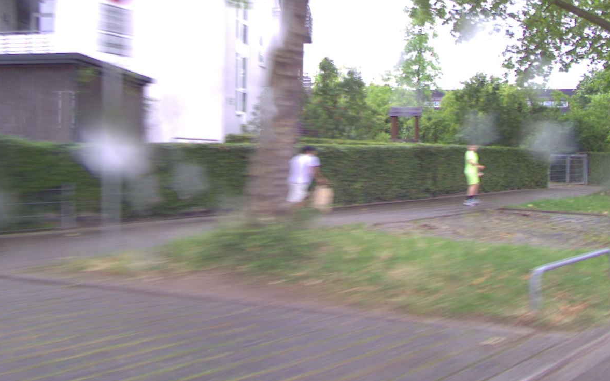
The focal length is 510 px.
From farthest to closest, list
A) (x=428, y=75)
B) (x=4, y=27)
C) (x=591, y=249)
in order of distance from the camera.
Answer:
1. (x=428, y=75)
2. (x=4, y=27)
3. (x=591, y=249)

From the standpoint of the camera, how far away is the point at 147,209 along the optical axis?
9.50 meters

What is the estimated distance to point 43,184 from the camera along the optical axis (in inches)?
325

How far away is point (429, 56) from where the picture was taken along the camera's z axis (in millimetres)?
34856

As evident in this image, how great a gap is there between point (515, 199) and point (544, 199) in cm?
102

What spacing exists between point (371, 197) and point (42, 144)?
7.77m

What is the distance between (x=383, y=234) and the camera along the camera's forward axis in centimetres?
839

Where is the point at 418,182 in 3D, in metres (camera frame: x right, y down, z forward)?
(3.16, -0.23, 14.26)

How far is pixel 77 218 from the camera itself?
9.01m

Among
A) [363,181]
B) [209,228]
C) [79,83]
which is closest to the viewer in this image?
[209,228]

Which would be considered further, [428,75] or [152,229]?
[428,75]

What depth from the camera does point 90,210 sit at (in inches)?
346

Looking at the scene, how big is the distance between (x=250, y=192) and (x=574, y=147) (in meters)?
21.8

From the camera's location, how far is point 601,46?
2650 cm

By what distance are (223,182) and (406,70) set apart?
28.3m

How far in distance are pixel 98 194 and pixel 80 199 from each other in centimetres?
29

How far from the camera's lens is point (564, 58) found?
25.0 metres

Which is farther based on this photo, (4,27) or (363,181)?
(4,27)

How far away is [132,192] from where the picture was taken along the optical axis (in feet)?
30.1

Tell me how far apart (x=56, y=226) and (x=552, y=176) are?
848 inches

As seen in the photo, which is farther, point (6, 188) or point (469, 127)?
point (469, 127)

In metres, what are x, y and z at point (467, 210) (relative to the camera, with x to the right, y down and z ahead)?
(3.78, 0.44, 11.94)

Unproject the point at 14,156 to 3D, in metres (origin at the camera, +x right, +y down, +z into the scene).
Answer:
(-4.54, -0.51, 8.08)
